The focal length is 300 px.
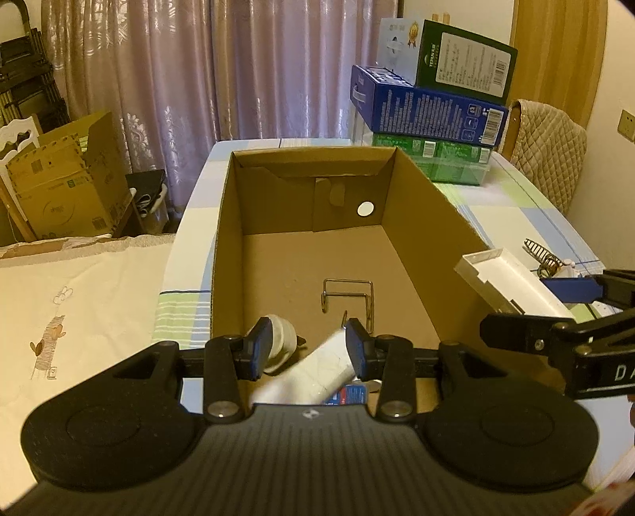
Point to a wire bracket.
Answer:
(349, 291)

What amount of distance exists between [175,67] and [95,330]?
1.24 metres

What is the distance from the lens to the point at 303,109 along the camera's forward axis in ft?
4.55

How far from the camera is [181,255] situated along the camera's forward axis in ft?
1.25

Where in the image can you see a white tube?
(318, 375)

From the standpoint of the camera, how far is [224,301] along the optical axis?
0.695 feet

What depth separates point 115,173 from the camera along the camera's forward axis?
0.93m

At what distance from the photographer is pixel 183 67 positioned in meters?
1.14

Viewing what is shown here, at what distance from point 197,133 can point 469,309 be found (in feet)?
5.06

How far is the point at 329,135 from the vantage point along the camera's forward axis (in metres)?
1.50

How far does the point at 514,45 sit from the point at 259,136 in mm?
1257

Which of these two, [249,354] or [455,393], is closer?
[455,393]

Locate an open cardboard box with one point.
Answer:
(429, 222)

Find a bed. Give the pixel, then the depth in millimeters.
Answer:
(79, 310), 604 millimeters

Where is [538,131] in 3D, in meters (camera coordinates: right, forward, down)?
(0.671, 0.624, -0.354)

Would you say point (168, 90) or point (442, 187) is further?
point (168, 90)

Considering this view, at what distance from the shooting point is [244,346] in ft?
0.34

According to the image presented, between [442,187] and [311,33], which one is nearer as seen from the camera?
[442,187]

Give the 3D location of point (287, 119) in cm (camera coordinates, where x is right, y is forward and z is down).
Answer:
(-11.8, 142.8, -68.3)

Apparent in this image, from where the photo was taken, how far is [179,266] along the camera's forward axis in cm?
36.8

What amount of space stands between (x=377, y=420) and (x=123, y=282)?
81.9 centimetres
